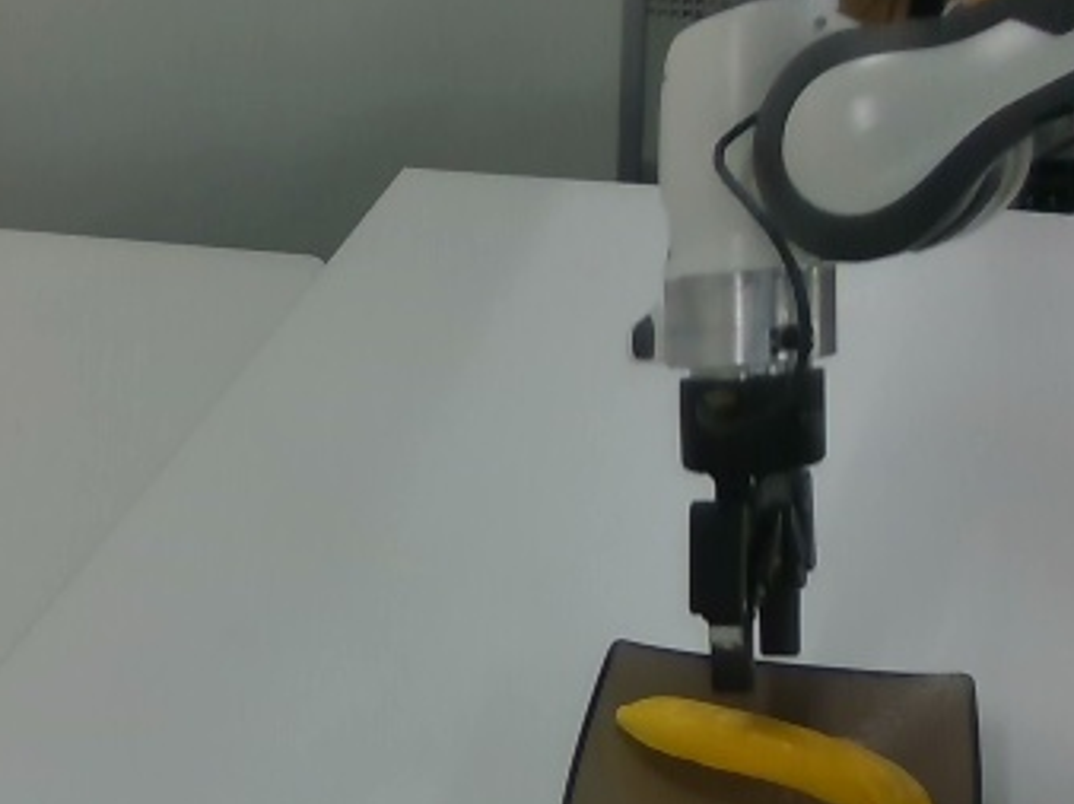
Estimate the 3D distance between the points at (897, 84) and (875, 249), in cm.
7.3
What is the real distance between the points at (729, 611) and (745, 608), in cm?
1.9
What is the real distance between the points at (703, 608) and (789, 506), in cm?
9.4
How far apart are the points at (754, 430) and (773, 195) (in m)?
0.14
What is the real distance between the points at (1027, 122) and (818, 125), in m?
0.09
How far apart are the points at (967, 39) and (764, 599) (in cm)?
34.8
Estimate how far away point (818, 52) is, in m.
0.86
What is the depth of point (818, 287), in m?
0.98
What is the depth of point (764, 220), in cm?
96.8
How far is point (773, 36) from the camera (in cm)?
94.9
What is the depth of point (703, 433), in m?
1.01
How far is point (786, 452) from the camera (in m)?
1.00
